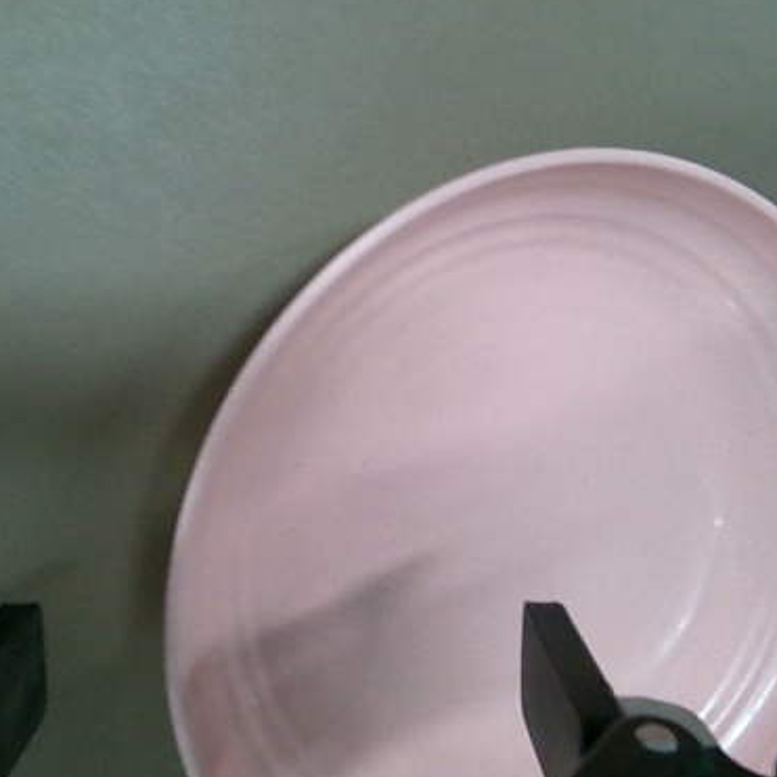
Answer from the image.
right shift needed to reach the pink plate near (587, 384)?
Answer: Yes.
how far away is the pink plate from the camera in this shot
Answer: 20.5 cm.
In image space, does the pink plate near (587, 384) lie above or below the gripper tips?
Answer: Above.
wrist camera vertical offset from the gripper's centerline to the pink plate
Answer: 4.1 cm up.
